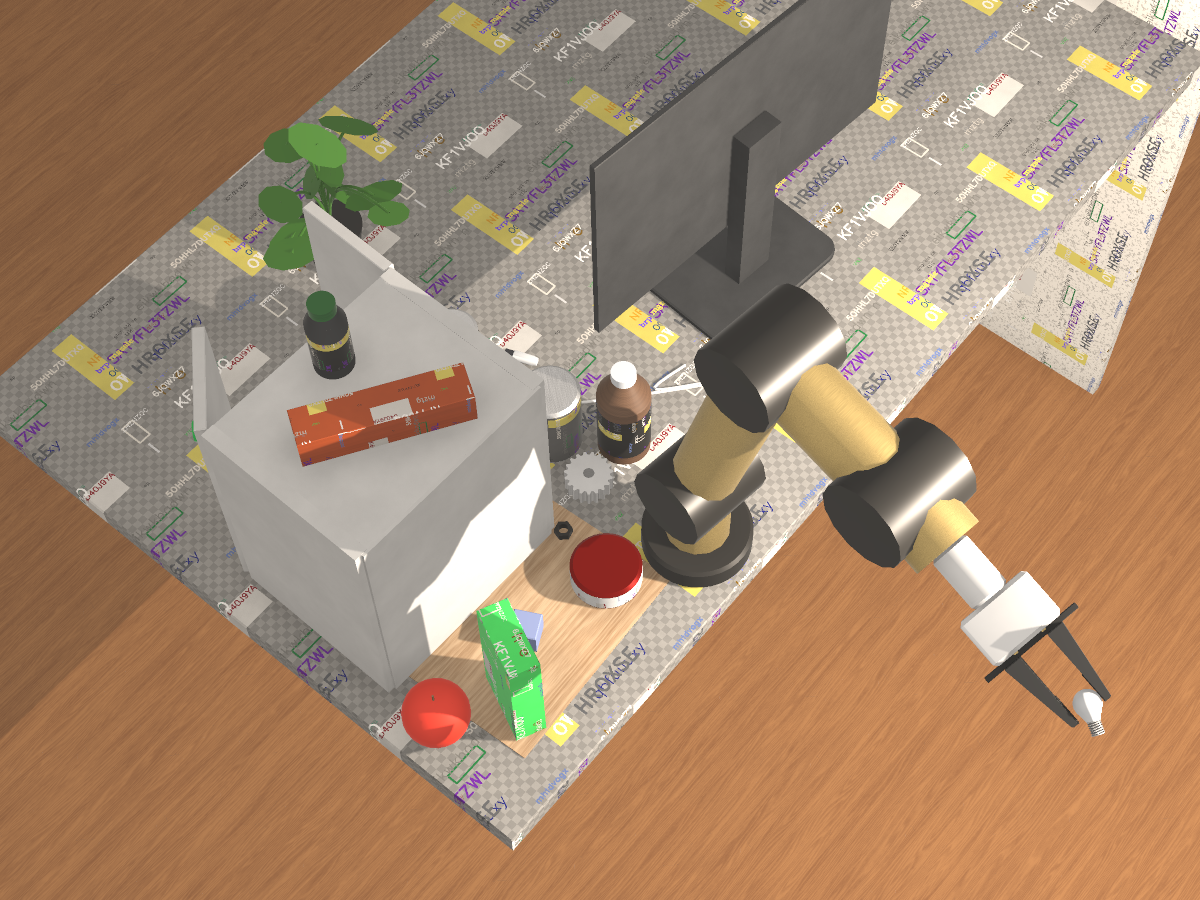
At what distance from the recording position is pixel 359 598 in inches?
82.76

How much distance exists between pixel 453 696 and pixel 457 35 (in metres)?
1.029

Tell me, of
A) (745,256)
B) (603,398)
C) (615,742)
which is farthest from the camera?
(615,742)

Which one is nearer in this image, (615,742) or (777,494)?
(777,494)

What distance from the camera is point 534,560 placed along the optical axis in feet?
7.797

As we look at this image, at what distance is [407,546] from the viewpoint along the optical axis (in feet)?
6.850

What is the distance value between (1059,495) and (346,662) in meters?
1.523

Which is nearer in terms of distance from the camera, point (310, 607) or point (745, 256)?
point (310, 607)

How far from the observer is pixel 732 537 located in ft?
7.706

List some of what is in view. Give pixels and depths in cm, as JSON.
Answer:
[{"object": "gear", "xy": [588, 477], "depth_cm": 243.4}, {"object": "monitor", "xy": [732, 169], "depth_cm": 239.4}]

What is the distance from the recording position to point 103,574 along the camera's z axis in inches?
131.54

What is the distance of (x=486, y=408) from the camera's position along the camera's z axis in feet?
6.910

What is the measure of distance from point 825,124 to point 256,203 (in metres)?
0.751

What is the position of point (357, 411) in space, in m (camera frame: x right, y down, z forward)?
(-0.247, -0.039, 2.056)

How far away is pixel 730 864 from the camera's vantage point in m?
3.071

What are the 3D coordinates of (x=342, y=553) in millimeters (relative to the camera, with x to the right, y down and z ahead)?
(-259, 104, 2029)

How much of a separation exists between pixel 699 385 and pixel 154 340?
2.262 ft

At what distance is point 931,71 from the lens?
2756 mm
